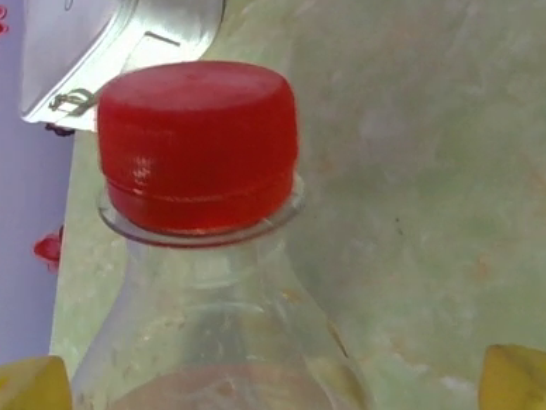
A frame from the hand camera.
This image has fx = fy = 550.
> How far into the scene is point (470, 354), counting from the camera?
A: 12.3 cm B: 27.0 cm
B
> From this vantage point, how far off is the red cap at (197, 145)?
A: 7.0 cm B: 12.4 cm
A
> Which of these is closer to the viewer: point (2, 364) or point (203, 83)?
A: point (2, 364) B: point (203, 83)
B
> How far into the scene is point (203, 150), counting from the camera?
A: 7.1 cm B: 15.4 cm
A
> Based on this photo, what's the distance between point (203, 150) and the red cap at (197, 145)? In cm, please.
0.1 cm
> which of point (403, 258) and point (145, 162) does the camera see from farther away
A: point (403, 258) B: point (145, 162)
A
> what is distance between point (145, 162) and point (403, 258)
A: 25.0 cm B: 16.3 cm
A
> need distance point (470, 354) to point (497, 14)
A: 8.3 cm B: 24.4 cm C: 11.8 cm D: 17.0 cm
D
